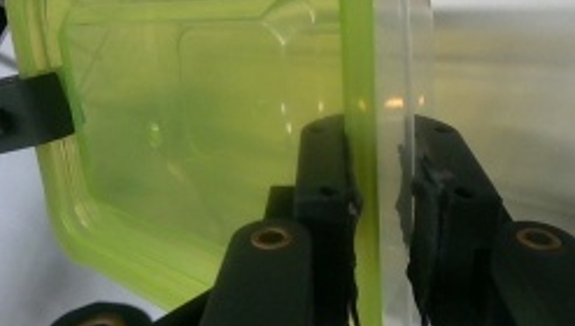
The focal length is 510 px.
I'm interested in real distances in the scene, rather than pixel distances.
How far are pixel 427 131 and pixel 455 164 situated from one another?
1.4 centimetres

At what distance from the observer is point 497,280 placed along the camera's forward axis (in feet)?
0.225

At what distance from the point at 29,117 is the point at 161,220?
5.8 cm

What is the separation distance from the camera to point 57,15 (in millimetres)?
187

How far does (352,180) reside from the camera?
0.290ft

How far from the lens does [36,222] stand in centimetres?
33.7

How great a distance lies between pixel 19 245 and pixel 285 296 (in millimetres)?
327

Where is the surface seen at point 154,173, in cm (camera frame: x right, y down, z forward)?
(-4.8, 0.4, 18.9)

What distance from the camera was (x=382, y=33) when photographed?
0.089 metres

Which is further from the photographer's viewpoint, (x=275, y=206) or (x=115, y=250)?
(x=115, y=250)

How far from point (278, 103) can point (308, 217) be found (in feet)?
0.279

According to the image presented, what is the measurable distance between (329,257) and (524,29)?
129 millimetres

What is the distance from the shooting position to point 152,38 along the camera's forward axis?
0.178 metres

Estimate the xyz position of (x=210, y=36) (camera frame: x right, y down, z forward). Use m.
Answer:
(-0.025, -0.042, 0.167)

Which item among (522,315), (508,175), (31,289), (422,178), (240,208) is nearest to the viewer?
(522,315)

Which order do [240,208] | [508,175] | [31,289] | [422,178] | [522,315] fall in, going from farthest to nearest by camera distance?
[31,289], [240,208], [508,175], [422,178], [522,315]

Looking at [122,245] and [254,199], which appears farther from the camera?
[122,245]

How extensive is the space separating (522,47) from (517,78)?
0.038 ft

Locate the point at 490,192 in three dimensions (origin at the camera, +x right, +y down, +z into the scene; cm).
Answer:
(3.0, 0.4, 7.4)

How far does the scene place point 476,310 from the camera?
0.078 m

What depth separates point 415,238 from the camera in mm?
86

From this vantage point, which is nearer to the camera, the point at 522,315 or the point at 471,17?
the point at 522,315

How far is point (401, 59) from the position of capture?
92mm
